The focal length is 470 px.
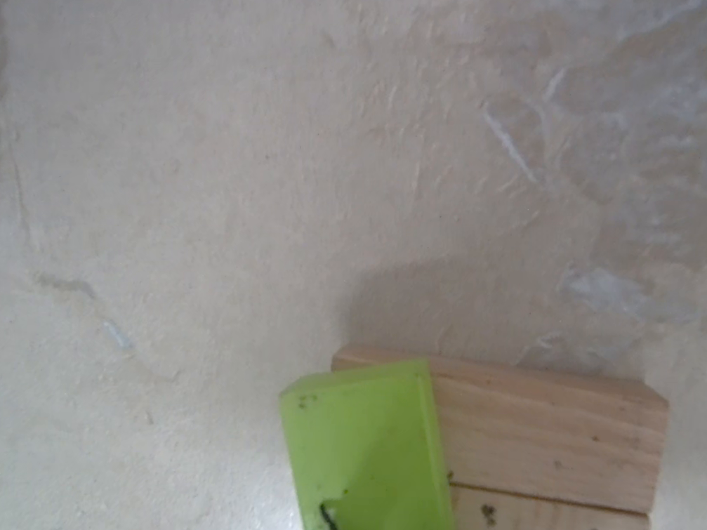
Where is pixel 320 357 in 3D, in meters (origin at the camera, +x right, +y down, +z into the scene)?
(-0.008, 0.023, 0.126)

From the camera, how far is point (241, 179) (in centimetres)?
12.9

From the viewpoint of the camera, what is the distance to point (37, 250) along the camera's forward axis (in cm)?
14.4

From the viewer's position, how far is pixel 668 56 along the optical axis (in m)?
0.10

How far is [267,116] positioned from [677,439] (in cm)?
12.7

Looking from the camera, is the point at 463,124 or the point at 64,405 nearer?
the point at 463,124

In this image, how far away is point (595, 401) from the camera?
96mm

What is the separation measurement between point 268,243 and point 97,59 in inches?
2.50

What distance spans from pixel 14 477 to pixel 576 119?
181 millimetres

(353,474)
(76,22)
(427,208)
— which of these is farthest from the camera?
(76,22)

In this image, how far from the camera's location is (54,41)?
0.461ft

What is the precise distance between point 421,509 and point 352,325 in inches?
1.84

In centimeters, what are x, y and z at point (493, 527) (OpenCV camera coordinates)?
(3.2, 5.7, 10.2)

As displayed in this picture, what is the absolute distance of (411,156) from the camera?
119 mm

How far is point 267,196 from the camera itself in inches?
5.03

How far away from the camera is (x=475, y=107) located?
0.376ft

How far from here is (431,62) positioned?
0.12 m

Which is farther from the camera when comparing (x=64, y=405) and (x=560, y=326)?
(x=64, y=405)

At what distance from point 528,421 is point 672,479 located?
0.145 feet

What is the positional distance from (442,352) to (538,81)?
0.07 m

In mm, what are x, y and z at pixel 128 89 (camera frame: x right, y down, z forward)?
(-57, -42, 136)

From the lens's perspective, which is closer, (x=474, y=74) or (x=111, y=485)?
(x=474, y=74)

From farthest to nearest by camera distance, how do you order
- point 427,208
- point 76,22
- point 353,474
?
point 76,22, point 427,208, point 353,474
